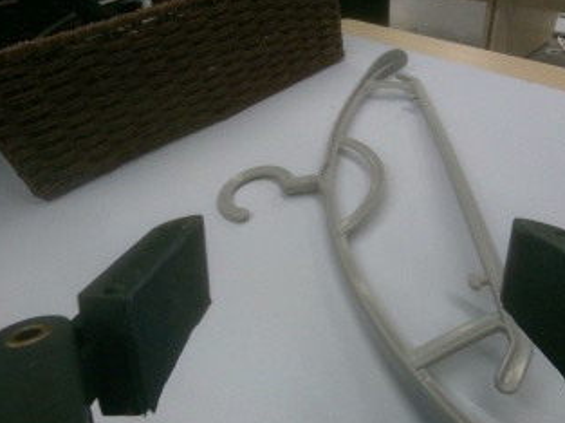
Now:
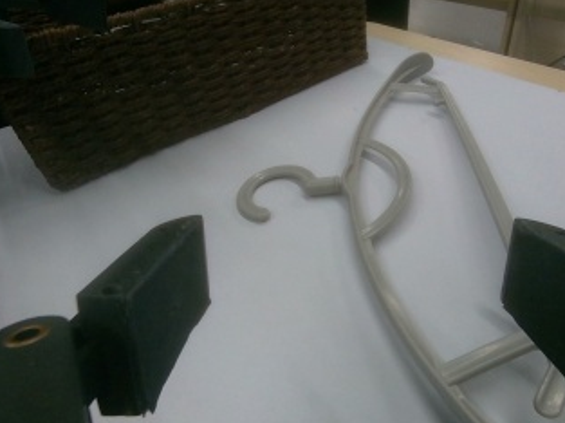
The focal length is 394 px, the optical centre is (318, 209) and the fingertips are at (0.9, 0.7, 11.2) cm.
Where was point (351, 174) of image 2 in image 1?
[327, 172]
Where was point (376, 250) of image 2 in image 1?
[351, 245]
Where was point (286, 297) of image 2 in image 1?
[265, 294]
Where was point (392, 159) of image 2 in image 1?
[367, 156]
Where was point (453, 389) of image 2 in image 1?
[421, 373]
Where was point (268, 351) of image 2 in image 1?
[250, 348]
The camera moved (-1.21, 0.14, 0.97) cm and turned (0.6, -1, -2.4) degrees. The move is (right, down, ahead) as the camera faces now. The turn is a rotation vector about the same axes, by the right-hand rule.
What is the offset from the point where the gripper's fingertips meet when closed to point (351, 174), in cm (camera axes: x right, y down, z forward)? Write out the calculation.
In image 1: (327, 172)
Lens distortion: small
Corrected for the turn = (327, 172) rotated by (-0.6, 1, 2.4) degrees = (335, 177)
Shift in x = 335 - 351 = -16 px
Pixels from centre = 335 - 318 = 17 px
Depth = (focal length * move right - pixels from centre * move ahead) / shift = (394 * (-1.21) - 17 * 0.97) / (-16) = (-476.74 - 16.49) / (-16) = -493.23 / (-16) = 30.8 cm
Right of the camera = (x - centre x) * depth / focal length = (351 - 318) * 30.8 / 394 = 2.6 cm
Down from the camera = (y - centre y) * depth / focal length = (174 - 209) * 30.8 / 394 = -2.7 cm
From the fingertips = (right, down, depth) - fingertips = (2.6, -2.7, 30.8) - (0.9, 0.7, 11.2) = (1.7, -3.4, 19.6) cm
Would the fingertips close on that exact spot? no
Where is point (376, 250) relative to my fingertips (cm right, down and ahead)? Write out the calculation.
In image 1: (351, 245)
Lens distortion: small
Corrected for the turn = (351, 245) rotated by (-0.6, 1, 2.4) degrees = (356, 251)
Shift in x = 356 - 376 = -20 px
Pixels from centre = 356 - 318 = 38 px
Depth = (focal length * move right - pixels from centre * move ahead) / shift = (394 * (-1.21) - 38 * 0.97) / (-20) = (-476.74 - 36.86) / (-20) = -513.6 / (-20) = 25.7 cm
Right of the camera = (x - centre x) * depth / focal length = (376 - 318) * 25.7 / 394 = 3.8 cm
Down from the camera = (y - centre y) * depth / focal length = (250 - 209) * 25.7 / 394 = 2.7 cm
From the fingertips = (right, down, depth) - fingertips = (3.8, 2.7, 25.7) - (0.9, 0.7, 11.2) = (2.9, 2.0, 14.5) cm
Would the fingertips close on that exact spot? no
